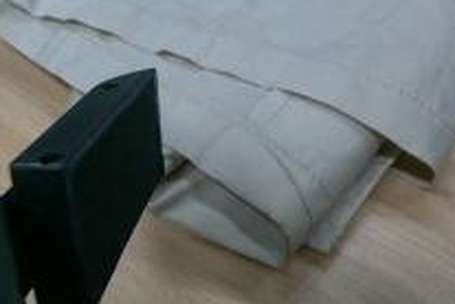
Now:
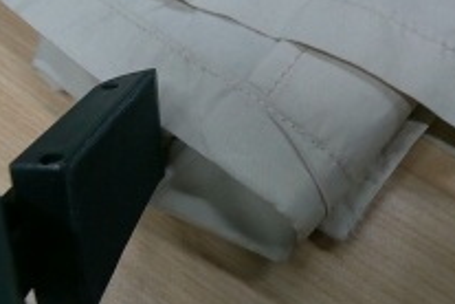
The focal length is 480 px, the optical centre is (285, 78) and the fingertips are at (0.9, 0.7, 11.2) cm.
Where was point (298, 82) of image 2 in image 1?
[286, 121]
